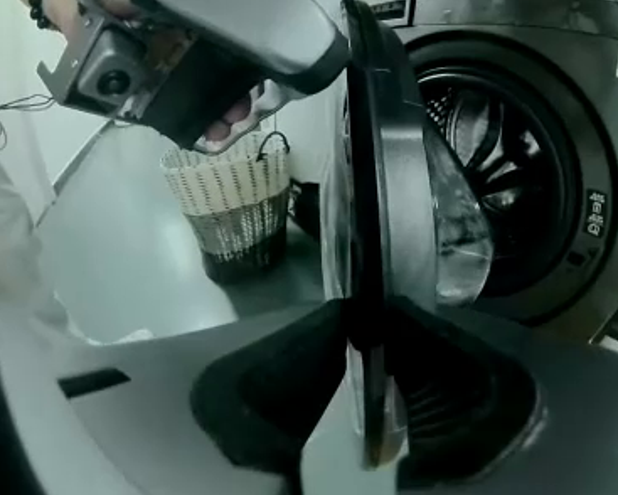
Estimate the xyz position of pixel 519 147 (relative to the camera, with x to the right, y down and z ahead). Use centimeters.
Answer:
(26.0, -11.2, 23.1)

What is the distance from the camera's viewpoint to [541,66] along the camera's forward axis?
0.491 ft

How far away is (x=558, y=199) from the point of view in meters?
0.212

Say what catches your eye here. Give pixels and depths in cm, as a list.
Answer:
- washing machine (570, 132): 16.1 cm

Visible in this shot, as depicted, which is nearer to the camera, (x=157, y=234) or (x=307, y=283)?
(x=307, y=283)

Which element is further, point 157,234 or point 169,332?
point 157,234

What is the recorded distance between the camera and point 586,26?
8.7 cm

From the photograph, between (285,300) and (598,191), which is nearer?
(598,191)

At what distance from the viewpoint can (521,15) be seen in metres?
0.134

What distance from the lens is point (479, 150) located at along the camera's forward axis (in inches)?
11.24

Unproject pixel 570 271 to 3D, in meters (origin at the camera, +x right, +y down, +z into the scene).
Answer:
(0.323, 0.057, 0.231)

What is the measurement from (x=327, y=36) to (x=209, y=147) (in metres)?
0.097

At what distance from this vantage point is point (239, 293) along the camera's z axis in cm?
87.6

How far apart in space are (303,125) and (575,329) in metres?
0.841

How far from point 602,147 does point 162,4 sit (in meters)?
0.357

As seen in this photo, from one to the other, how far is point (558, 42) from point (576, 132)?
0.100 m

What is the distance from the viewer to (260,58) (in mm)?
64

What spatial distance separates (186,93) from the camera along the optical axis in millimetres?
111
